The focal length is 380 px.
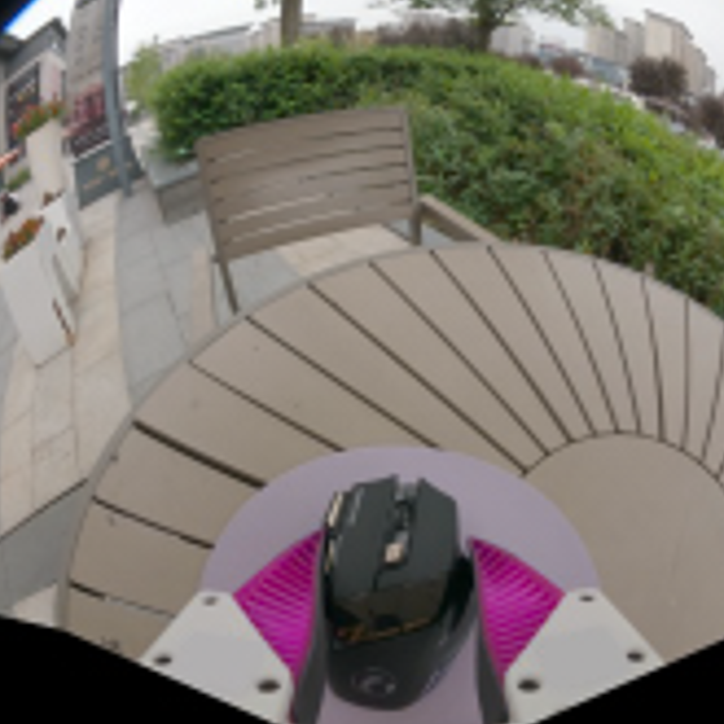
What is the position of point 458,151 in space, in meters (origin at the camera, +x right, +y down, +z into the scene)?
(0.529, -1.257, 1.971)

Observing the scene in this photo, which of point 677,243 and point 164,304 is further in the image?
point 164,304

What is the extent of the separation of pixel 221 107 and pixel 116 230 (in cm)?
134.6

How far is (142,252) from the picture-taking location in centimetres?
222.3

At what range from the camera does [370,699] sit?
0.377ft

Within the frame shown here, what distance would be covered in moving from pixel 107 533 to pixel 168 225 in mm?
2826

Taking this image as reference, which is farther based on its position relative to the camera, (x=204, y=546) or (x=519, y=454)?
(x=519, y=454)

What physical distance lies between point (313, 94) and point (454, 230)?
2.730 metres

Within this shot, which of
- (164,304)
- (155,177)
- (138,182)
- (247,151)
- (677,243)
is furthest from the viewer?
(138,182)

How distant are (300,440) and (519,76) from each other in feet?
9.926

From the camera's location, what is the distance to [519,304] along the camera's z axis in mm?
358

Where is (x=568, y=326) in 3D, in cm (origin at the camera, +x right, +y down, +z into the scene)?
(19.8, -3.8, 33.4)

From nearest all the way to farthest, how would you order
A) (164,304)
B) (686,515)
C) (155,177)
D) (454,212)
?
(686,515) → (454,212) → (164,304) → (155,177)

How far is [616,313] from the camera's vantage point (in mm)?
349

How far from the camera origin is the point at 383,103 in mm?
2183

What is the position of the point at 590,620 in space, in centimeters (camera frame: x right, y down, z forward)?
(5.9, 6.8, 7.1)

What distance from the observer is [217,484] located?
23.7 cm

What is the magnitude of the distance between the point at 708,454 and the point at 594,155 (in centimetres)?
178.6

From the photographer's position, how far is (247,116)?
8.127 feet

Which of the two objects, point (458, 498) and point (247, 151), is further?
point (247, 151)

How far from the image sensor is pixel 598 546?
0.189 meters

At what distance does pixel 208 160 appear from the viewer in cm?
68.4

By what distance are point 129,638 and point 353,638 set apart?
0.171 metres
